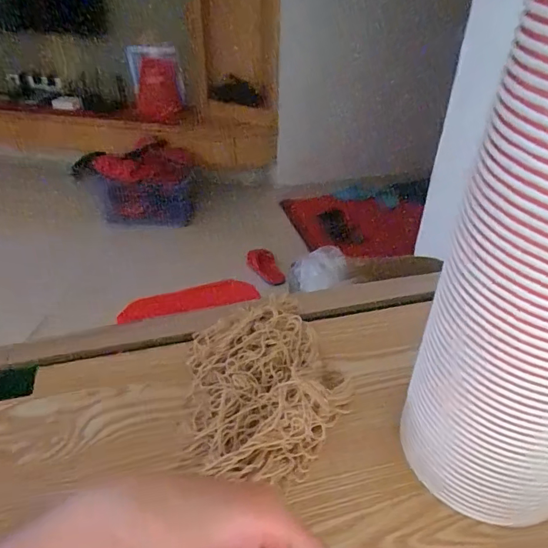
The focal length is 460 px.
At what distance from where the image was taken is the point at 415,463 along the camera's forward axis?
1.433 ft

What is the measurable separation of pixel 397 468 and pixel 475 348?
149mm

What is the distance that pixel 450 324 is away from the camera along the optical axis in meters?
0.398

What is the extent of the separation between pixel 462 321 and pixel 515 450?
4.89 inches

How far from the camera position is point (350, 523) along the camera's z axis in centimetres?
41.3

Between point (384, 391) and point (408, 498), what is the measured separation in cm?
12.9

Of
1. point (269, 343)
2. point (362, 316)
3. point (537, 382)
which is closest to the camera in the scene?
point (537, 382)

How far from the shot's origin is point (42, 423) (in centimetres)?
50.7

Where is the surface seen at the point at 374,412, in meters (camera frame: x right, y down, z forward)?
(0.111, 0.152, 0.509)

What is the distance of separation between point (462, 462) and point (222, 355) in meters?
0.267

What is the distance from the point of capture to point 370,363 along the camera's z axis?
1.874 ft

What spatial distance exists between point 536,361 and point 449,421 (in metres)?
0.096

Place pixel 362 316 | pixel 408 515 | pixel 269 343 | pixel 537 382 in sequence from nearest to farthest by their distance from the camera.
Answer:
pixel 537 382 → pixel 408 515 → pixel 269 343 → pixel 362 316

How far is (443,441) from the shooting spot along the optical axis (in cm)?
42.7

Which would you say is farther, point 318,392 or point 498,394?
point 318,392

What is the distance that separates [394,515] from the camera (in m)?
0.418

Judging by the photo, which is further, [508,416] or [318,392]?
[318,392]

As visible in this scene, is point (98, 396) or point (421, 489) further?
point (98, 396)

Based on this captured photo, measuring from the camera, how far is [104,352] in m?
0.587

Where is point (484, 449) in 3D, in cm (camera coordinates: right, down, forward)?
(18.8, 15.7, 41.4)

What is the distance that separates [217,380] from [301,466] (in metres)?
0.129

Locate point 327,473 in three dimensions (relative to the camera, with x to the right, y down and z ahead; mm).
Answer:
(53, 194, 452)

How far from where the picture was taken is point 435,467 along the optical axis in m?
0.431
